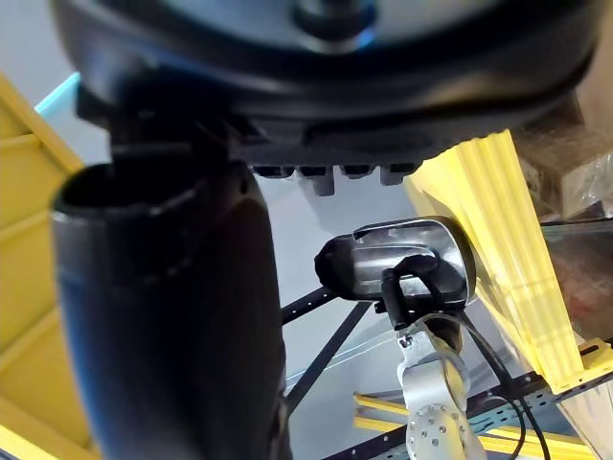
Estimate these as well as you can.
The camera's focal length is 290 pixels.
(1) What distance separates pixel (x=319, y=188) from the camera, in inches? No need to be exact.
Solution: 5 inches.
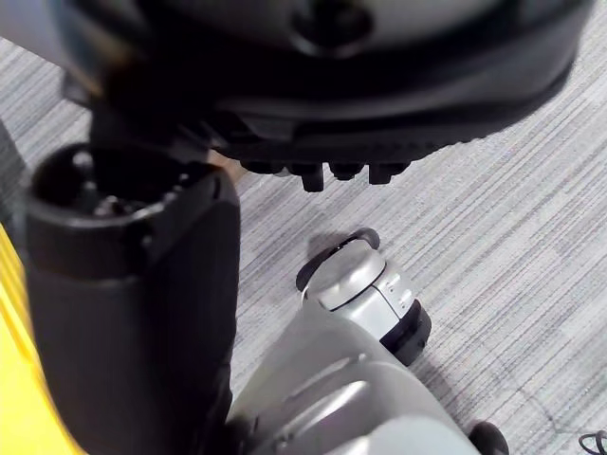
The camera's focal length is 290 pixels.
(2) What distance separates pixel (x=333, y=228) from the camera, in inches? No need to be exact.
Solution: 24 inches.
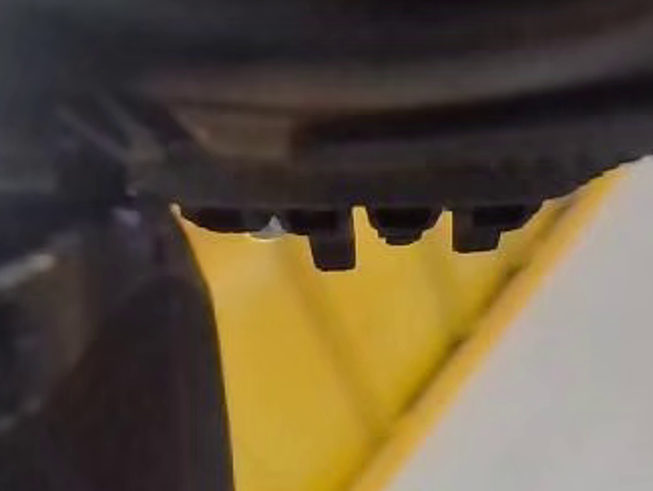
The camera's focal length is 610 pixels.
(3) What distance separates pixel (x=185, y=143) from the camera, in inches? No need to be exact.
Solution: 2 inches.
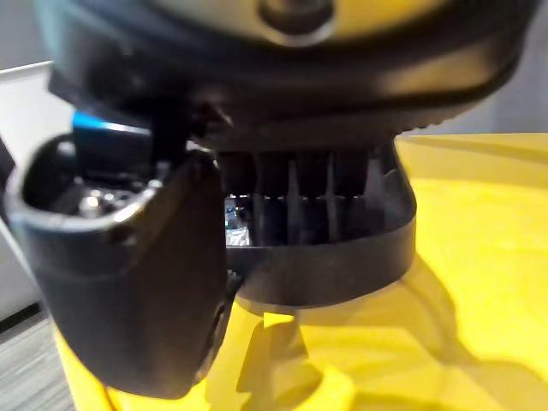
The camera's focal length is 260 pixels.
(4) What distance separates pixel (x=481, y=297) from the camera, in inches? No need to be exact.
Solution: 5 inches.
